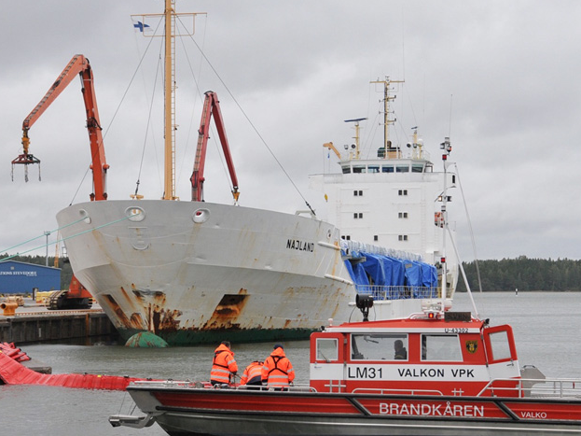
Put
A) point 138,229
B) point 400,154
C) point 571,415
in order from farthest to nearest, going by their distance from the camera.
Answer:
point 400,154
point 138,229
point 571,415

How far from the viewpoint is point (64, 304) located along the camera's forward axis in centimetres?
5124

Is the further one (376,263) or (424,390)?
(376,263)

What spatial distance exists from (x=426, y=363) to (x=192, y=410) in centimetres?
380

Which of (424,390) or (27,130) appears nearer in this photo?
(424,390)

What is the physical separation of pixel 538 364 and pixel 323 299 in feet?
31.0

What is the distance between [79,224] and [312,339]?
1901cm

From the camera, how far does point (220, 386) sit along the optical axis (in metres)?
14.6

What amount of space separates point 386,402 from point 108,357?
19.3 meters

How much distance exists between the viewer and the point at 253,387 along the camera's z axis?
14.4 metres

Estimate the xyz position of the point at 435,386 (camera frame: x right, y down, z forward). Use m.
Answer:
(2.27, 2.64, 14.07)

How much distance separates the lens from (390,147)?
179 ft

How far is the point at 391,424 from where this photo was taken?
1381cm

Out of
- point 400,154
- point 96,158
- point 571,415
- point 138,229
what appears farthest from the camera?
point 400,154

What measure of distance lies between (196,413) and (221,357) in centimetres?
98

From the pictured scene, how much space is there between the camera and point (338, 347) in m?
14.4

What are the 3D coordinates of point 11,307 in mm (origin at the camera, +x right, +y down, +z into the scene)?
(-13075, 4208, 42696)

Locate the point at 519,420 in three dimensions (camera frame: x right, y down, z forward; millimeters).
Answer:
(3493, 3082, 13608)

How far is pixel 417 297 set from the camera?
51.2 m

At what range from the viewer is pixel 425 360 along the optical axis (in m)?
14.2

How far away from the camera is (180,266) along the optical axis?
30.2m

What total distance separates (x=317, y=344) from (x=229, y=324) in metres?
18.6

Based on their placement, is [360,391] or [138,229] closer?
[360,391]
